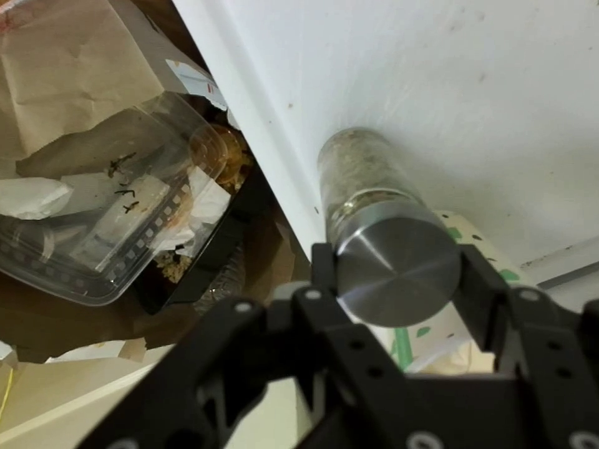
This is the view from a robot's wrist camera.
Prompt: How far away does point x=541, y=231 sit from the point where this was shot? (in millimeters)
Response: ~279mm

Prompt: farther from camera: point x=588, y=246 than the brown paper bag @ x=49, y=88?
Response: nope

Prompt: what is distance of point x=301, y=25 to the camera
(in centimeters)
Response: ~21.7cm

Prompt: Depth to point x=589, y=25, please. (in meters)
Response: ~0.221m

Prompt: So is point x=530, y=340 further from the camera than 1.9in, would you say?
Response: yep

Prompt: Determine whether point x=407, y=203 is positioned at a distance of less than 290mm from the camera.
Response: yep

